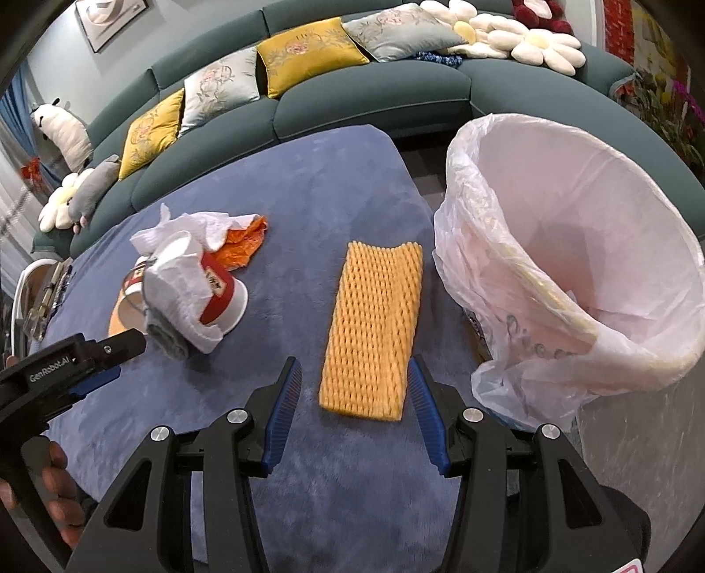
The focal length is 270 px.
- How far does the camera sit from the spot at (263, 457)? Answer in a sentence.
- From where the picture was taken, the spot at (263, 457) is about 2.5 inches away.
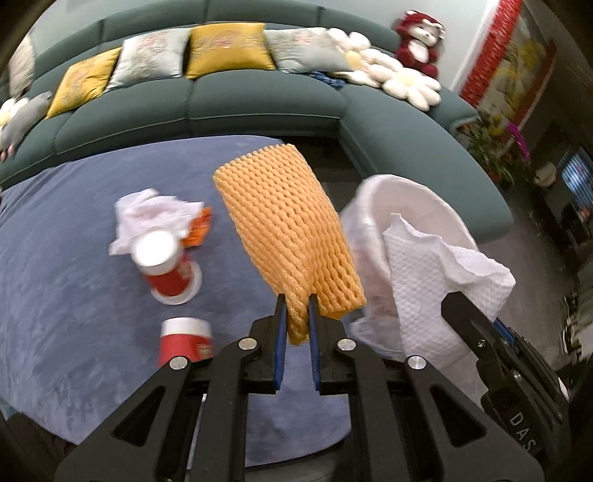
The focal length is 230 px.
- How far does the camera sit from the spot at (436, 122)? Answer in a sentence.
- From where the picture was taken, the spot at (436, 122) is about 40.7 inches away.
